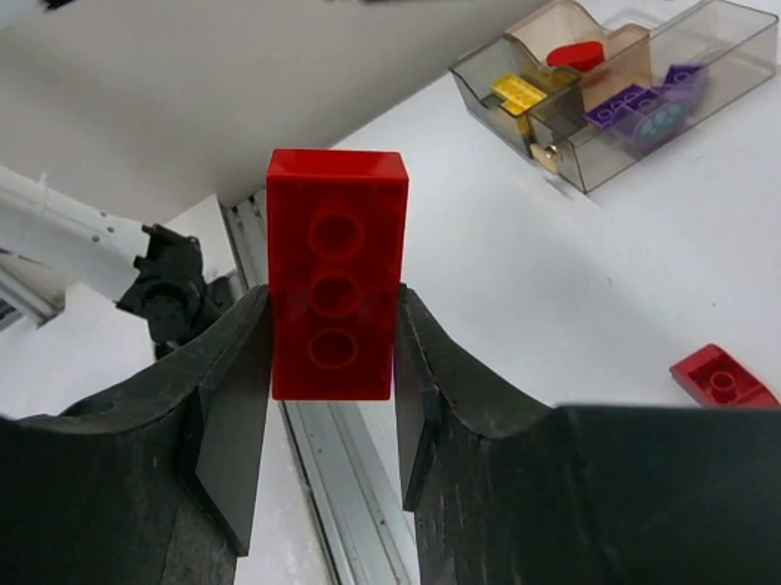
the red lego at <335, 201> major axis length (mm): 63
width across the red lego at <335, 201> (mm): 30
